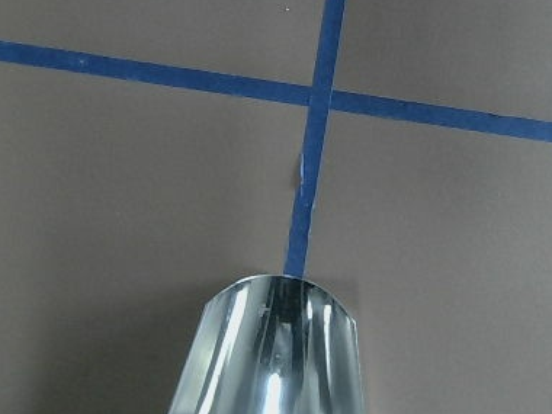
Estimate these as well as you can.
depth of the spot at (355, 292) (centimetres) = 33.5
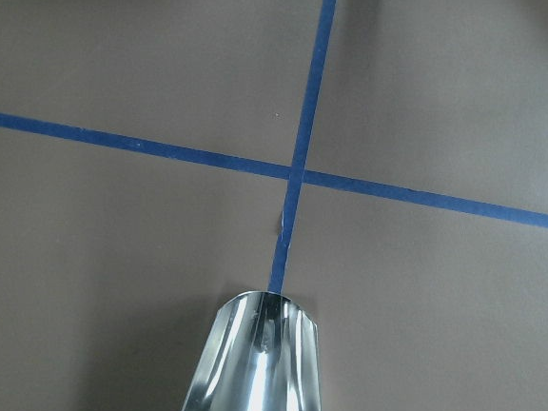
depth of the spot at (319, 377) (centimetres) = 32.7
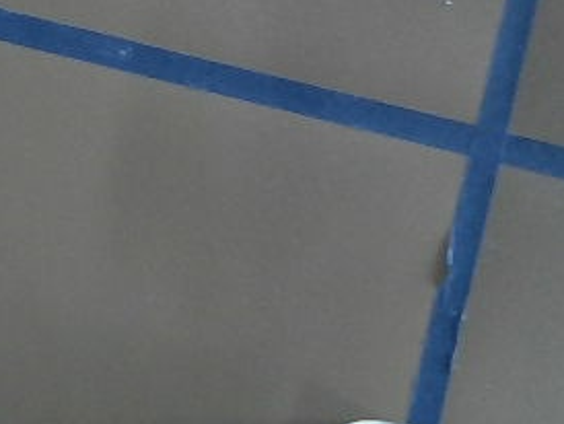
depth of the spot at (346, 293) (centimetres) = 29.6
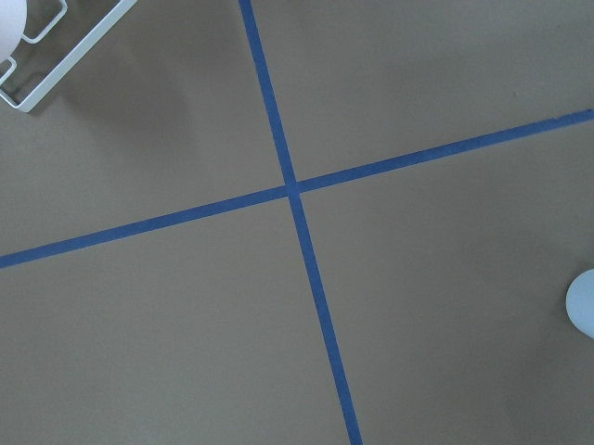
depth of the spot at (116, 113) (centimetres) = 36.9
